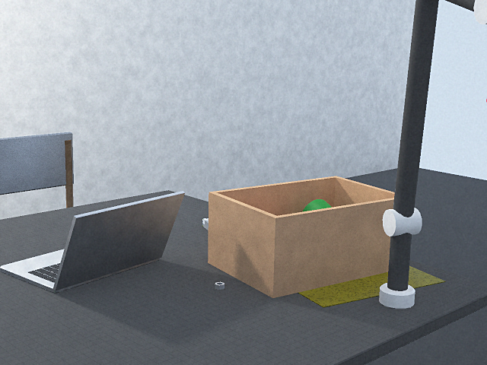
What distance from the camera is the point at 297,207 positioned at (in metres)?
1.829

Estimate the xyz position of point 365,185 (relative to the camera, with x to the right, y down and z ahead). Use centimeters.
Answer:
(29.5, 0.8, 179.1)

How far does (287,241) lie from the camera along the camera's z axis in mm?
1510

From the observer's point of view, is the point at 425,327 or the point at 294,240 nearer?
the point at 425,327

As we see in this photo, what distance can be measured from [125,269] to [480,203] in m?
4.300

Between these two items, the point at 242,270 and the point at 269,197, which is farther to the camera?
the point at 269,197

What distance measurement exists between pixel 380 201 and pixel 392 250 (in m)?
0.193

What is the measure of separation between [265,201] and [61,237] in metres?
0.549

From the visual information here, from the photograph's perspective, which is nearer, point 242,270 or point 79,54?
point 242,270

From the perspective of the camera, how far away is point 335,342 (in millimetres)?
1319

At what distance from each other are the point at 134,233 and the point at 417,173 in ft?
2.011

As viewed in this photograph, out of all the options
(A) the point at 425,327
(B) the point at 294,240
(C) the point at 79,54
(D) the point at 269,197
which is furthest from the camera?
(C) the point at 79,54

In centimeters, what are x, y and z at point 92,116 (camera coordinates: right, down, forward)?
(-91.9, -40.0, 450.7)

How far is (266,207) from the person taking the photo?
177.7 centimetres

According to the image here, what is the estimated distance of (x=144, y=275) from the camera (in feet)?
5.380

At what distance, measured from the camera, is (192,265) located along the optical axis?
171.8 centimetres

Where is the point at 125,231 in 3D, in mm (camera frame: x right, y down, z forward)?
(-251, 105, 1580)

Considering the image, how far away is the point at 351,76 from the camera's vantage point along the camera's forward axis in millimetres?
6063

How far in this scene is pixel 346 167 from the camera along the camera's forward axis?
245.21 inches

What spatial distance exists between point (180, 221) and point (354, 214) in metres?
0.637

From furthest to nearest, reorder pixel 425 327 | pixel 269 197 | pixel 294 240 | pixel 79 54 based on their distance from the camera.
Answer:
pixel 79 54
pixel 269 197
pixel 294 240
pixel 425 327

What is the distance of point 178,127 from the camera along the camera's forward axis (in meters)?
4.963

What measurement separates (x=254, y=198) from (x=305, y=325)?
0.440m
